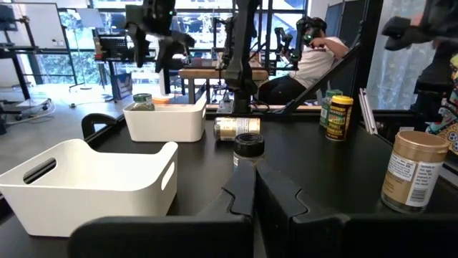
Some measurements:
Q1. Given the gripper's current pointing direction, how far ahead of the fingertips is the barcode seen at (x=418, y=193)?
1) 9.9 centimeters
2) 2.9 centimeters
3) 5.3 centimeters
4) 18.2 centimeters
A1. 4

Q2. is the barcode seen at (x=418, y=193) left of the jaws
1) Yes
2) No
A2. 2

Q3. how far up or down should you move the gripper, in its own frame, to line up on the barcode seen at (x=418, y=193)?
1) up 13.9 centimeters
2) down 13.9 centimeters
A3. 2

